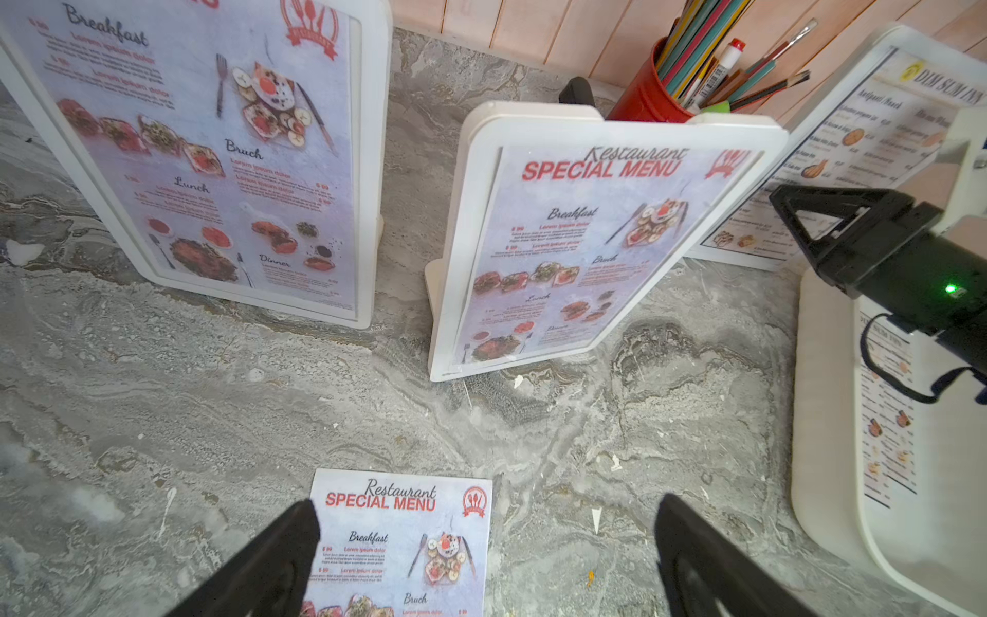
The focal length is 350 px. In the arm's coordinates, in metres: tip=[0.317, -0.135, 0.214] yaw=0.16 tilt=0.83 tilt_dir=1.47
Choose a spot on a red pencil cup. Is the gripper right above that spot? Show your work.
Red pencil cup: at (645, 104)
Where the gripper would land: (418, 464)
Gap right in the image ≈ 0.186 m
Gap up in the image ≈ 0.296 m
Image right, in the arm's axes = (cos(yaw), sin(yaw)) = (cos(0.16), sin(0.16)) = (0.987, 0.159)
Image up, in the arm's axes = (-sin(yaw), cos(yaw)) = (-0.159, 0.987)
Move = gap right * image right + gap up * image up = 0.186 * (0.987, 0.159) + 0.296 * (-0.159, 0.987) = (0.137, 0.322) m
Target = tip + move = (0.317, -0.135) + (0.137, 0.322) = (0.454, 0.187) m
Length of the move = sqrt(0.137^2 + 0.322^2) = 0.350 m
Lined up (within 0.02 m)? 0.350 >= 0.02, so no
